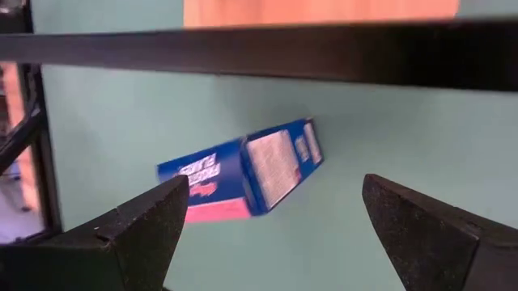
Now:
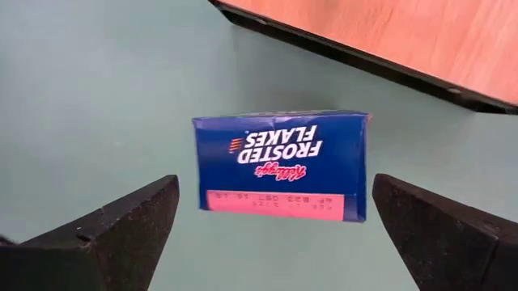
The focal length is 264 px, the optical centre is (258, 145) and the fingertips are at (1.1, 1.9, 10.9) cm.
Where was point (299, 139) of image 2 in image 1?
[207, 165]
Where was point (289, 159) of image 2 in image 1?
[205, 180]
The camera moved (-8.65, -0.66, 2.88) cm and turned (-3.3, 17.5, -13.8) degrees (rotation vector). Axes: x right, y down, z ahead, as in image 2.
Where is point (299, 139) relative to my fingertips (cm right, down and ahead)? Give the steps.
Same point in image 1: (207, 165)
Lens distortion: small
With the camera's turn undone = (207, 165) rotated by (3.3, -17.5, 13.8) degrees = (114, 127)
Shift in x = 114 - 299 = -185 px
Pixels from centre = 114 - 258 = -144 px
Depth = (focal length × move right - pixels from centre × move ahead) / shift = (264 × (-8.65) - (-144) × 2.88) / (-185) = (-2283.6 - (-414.72)) / (-185) = -1868.88 / (-185) = 10.1 cm
Right of the camera = (x - centre x) × depth / focal length = (299 - 258) × 10.1 / 264 = 1.6 cm
Down from the camera = (y - centre y) × depth / focal length = (139 - 145) × 10.1 / 264 = -0.2 cm
Offset = (right, down, depth) - fingertips = (1.6, -0.2, 10.1) - (1.1, 1.9, 10.9) = (0.5, -2.1, -0.8) cm
If I closed now, would that point be between the fingertips? no
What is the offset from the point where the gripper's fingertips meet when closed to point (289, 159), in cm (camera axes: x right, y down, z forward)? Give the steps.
Same point in image 1: (205, 180)
Lens distortion: small
With the camera's turn undone = (205, 180) rotated by (3.3, -17.5, 13.8) degrees = (108, 142)
Shift in x = 108 - 289 = -181 px
Pixels from centre = 108 - 258 = -150 px
Depth = (focal length × move right - pixels from centre × move ahead) / shift = (264 × (-8.65) - (-150) × 2.88) / (-181) = (-2283.6 - (-432)) / (-181) = -1851.6 / (-181) = 10.2 cm
Right of the camera = (x - centre x) × depth / focal length = (289 - 258) × 10.2 / 264 = 1.2 cm
Down from the camera = (y - centre y) × depth / focal length = (159 - 145) × 10.2 / 264 = 0.5 cm
Offset = (right, down, depth) - fingertips = (1.2, 0.5, 10.2) - (1.1, 1.9, 10.9) = (0.1, -1.4, -0.7) cm
If I closed now, would that point be between the fingertips? maybe
